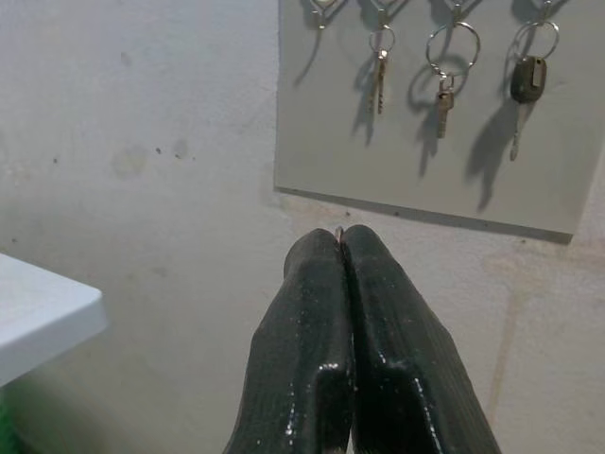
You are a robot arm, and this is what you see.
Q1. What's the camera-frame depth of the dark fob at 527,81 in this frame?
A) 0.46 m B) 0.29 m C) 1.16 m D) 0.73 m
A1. B) 0.29 m

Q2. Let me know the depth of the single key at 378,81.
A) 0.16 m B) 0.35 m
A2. B) 0.35 m

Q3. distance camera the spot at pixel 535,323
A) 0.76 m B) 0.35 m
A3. B) 0.35 m

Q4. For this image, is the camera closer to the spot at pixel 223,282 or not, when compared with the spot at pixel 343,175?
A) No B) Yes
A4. A) No

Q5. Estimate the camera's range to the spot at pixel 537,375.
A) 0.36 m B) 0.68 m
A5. A) 0.36 m

